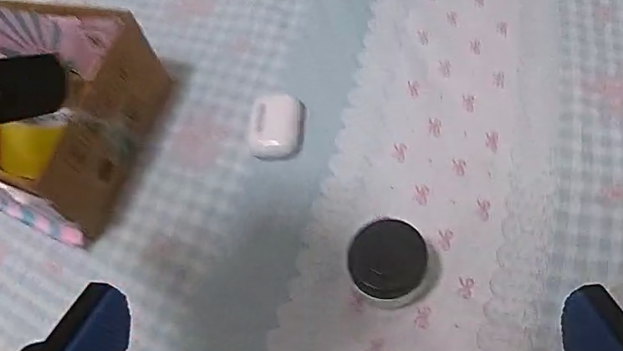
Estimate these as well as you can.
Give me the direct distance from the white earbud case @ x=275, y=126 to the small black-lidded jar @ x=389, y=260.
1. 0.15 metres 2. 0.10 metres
1
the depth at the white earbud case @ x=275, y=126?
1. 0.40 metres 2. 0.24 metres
1
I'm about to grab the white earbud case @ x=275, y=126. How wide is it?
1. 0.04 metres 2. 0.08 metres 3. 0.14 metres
1
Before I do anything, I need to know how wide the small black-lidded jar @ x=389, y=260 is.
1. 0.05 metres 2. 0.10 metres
1
